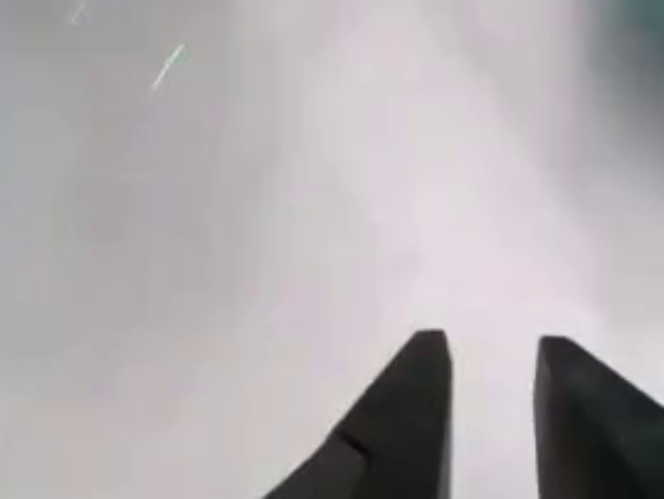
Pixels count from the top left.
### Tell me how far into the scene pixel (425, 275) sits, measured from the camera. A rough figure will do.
Roughly 22 cm.

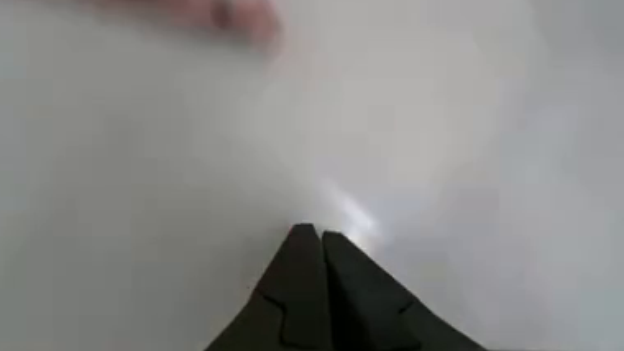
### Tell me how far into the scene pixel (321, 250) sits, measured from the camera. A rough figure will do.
Roughly 9 cm.

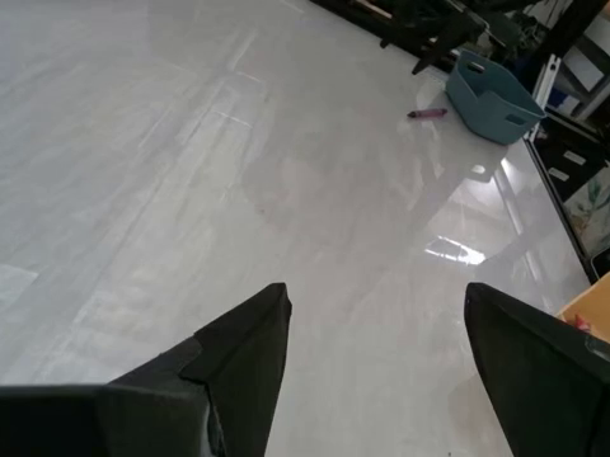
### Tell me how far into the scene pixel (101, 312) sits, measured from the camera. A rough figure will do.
Roughly 22 cm.

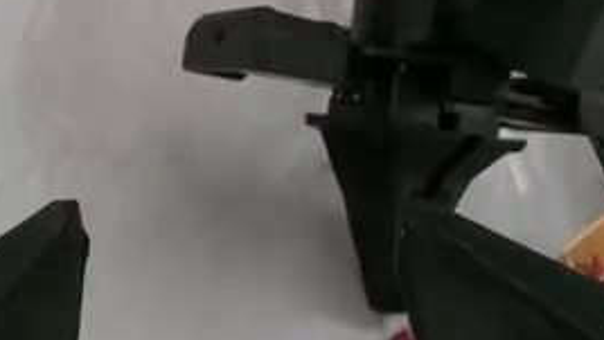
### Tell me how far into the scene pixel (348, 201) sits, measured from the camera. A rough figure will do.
Roughly 30 cm.

